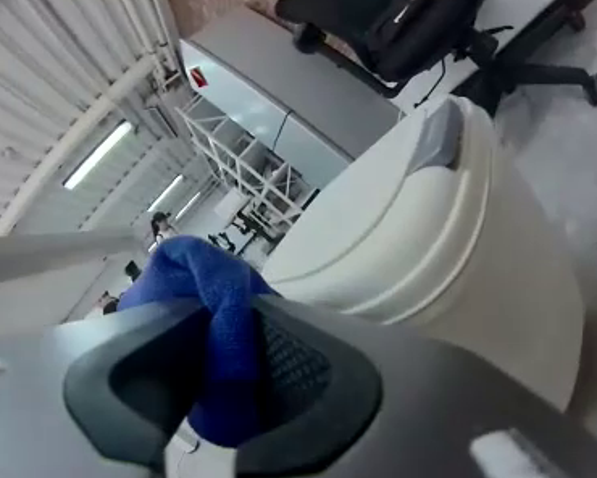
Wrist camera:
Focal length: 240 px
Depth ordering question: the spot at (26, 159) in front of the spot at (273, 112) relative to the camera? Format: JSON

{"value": false}

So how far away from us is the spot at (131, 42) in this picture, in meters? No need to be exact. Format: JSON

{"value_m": 1.7}

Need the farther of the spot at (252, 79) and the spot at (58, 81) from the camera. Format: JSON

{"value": "spot at (58, 81)"}

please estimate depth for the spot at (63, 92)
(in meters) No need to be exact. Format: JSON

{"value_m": 1.4}

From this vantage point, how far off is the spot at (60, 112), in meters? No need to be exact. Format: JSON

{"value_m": 1.6}

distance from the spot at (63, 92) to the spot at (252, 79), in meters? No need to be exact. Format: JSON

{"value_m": 2.2}

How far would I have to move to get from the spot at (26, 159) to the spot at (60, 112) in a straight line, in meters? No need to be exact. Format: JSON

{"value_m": 0.7}

